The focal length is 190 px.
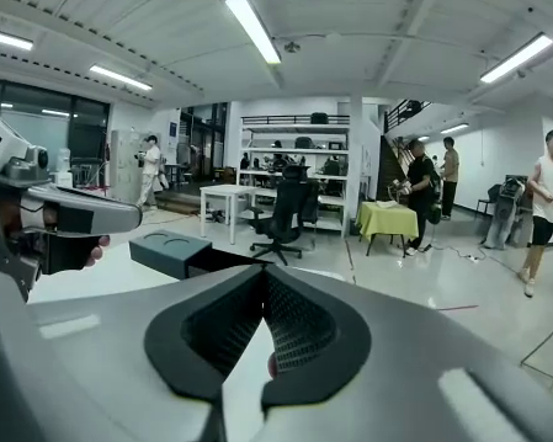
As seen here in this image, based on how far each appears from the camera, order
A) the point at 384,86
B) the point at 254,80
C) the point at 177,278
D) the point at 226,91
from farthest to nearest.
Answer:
the point at 226,91, the point at 254,80, the point at 384,86, the point at 177,278

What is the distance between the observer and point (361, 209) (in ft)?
9.421

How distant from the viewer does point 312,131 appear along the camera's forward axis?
3.073 meters

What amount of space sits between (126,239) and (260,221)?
6.696 ft

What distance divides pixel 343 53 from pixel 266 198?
3.149 m

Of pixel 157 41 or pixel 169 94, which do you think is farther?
pixel 169 94

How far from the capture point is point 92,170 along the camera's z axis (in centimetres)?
337.9

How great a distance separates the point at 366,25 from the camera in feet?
4.386

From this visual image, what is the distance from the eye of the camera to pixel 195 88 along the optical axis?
10.847ft

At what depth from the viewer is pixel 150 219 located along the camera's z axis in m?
3.227

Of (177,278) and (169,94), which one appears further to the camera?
(169,94)

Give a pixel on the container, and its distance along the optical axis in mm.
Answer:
(177,251), 524 mm

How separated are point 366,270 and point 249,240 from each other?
1669mm

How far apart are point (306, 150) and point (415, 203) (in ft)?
6.164

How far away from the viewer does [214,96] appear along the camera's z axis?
3.653m

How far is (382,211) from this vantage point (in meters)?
2.285

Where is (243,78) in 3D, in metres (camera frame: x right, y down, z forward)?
(-0.657, -2.848, 3.001)

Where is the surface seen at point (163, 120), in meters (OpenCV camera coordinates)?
(-3.486, -2.950, 4.525)
